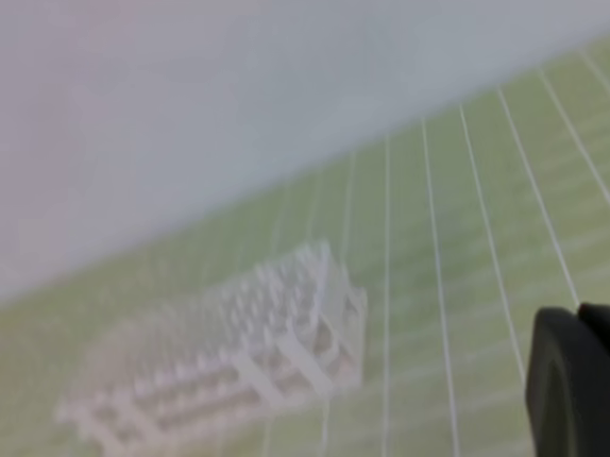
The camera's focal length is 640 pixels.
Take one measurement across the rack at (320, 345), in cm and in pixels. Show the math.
Real span ≈ 26.0 cm
Opposite edges: (70, 425), (366, 301)
Span in pixels = √((366 - 70)² + (425 - 301)²) = 321 px
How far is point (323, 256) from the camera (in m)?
0.505
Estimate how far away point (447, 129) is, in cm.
72.9
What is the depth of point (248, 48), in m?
0.778
